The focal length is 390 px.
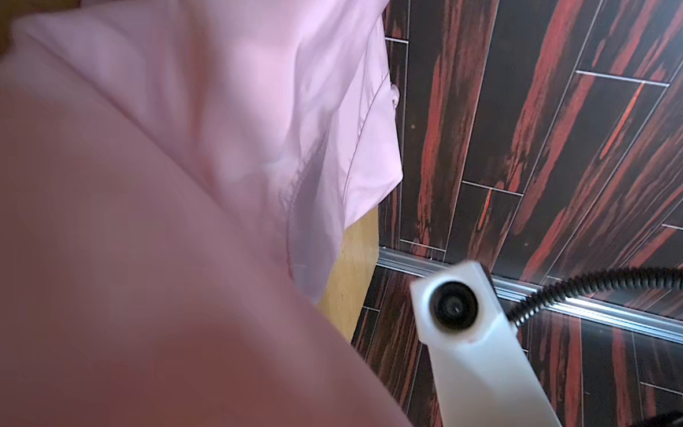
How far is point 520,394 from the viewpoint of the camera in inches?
6.18

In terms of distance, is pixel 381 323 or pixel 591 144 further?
pixel 381 323

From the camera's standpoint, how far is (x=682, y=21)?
0.424 m

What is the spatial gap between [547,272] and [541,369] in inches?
7.61

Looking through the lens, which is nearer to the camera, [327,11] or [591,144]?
[327,11]

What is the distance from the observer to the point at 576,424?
697mm

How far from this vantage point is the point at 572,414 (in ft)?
2.329

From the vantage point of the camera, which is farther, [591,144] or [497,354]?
[591,144]

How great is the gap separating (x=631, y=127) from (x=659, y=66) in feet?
0.273

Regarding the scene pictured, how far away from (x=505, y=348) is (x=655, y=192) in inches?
23.46

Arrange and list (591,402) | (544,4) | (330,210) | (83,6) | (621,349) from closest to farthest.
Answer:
1. (83,6)
2. (330,210)
3. (544,4)
4. (591,402)
5. (621,349)

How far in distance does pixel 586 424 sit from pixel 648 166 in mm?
472

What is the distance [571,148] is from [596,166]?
50 mm

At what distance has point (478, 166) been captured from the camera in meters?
0.671

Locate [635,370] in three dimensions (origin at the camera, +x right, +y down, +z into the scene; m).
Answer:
(0.621, 0.310, 0.754)

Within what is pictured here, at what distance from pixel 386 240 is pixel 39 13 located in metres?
0.825

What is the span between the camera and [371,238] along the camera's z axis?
31.62 inches

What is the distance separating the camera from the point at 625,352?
779 millimetres

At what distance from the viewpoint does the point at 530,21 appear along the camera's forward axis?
485 millimetres

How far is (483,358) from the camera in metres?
0.163

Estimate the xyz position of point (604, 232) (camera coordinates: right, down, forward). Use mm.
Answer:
(476, 35, 673)

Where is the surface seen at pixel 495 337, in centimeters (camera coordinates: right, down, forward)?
(6.8, 5.1, 16.3)

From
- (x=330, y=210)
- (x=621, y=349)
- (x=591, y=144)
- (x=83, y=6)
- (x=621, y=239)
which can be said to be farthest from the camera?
(x=621, y=349)
